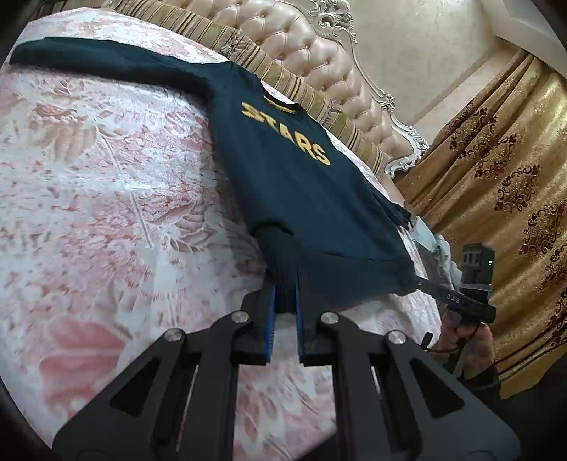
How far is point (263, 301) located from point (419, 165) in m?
1.579

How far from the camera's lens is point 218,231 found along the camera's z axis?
0.543 feet

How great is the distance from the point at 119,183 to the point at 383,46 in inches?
60.75

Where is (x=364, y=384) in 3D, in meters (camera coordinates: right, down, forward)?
(0.022, 0.046, 0.046)

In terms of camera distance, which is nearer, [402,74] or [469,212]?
[469,212]

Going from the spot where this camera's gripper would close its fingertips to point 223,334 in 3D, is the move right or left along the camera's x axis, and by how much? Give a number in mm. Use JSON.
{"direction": "left", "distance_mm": 22}

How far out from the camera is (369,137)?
47.08 inches

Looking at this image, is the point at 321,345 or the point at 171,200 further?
the point at 171,200

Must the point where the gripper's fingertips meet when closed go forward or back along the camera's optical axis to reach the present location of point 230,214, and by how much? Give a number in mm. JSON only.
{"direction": "forward", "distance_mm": 55}

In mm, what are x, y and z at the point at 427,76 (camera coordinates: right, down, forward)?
(1052, -1086, 1105)

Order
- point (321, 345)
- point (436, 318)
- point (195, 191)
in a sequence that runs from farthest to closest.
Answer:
point (436, 318)
point (195, 191)
point (321, 345)

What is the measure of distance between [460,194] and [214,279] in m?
1.414

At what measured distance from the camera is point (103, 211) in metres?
0.104

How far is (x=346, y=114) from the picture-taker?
3.499 ft

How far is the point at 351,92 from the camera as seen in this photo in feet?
3.298

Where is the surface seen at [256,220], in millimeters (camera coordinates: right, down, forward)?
(-20, -1, 144)

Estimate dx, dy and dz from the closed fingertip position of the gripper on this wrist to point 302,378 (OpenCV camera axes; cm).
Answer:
(1.2, 8.4, 0.4)

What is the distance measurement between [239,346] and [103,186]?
0.137 metres

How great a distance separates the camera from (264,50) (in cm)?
75.0

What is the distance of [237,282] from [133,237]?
0.262 feet

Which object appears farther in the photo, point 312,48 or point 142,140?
point 312,48

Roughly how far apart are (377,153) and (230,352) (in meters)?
1.296

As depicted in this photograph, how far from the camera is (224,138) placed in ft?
0.636

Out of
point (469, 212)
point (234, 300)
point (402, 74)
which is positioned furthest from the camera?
point (402, 74)

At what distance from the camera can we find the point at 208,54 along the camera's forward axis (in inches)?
15.88

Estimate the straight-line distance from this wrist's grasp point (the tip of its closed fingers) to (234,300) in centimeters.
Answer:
4.3

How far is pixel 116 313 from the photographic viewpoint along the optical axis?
83mm
